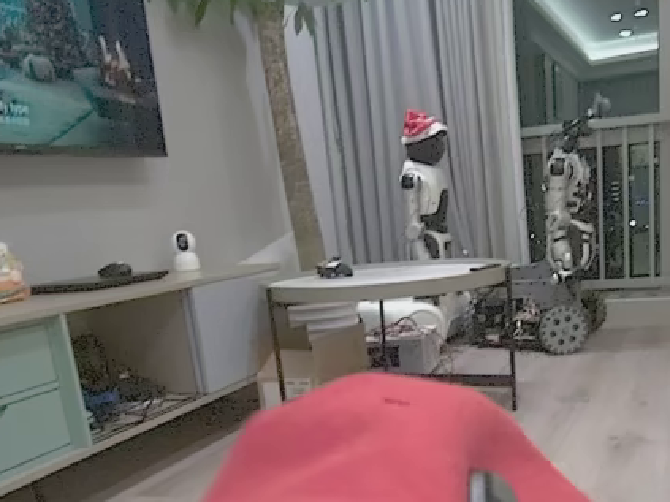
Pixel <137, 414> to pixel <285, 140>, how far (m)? About 1.292 m
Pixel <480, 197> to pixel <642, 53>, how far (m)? About 1.005 m
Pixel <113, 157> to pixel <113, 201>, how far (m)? About 0.135 m
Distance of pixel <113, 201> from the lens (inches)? About 101.4 in
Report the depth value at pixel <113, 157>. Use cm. About 259.5 cm
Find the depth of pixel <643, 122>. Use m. About 3.677 m
